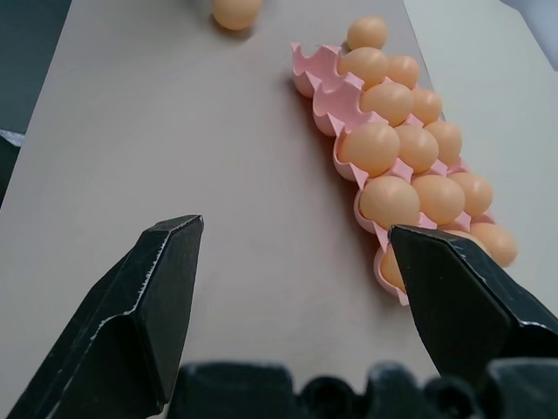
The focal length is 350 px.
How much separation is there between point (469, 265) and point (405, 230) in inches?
1.08

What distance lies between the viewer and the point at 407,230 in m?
0.095

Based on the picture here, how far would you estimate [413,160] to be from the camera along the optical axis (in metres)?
0.270

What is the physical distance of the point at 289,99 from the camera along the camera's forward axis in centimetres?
30.3

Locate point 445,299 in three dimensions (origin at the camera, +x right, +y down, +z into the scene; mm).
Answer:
(38, 20, 75)

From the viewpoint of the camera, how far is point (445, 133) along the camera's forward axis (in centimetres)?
29.5

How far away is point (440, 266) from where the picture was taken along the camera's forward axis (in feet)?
0.253

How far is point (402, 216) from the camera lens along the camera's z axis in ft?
0.793

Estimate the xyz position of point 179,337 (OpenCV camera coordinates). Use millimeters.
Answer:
(-22, 29, 78)

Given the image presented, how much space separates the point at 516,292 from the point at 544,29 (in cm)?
85.2

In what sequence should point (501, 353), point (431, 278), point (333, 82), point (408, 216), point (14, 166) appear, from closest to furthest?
point (501, 353)
point (431, 278)
point (14, 166)
point (408, 216)
point (333, 82)

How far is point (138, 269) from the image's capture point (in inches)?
2.57

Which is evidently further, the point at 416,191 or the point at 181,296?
the point at 416,191

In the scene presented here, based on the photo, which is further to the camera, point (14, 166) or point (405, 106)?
point (405, 106)

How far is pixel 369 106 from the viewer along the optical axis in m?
0.287

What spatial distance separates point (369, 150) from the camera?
0.831 feet

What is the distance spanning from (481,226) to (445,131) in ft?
0.282

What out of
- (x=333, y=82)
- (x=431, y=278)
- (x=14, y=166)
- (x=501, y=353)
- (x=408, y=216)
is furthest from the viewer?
(x=333, y=82)

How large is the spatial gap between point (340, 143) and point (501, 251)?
0.503 feet

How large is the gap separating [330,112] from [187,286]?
0.240 meters

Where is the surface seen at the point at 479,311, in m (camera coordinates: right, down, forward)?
(0.039, 0.019, 0.065)

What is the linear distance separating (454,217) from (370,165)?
0.260 feet

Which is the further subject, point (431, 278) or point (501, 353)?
point (431, 278)
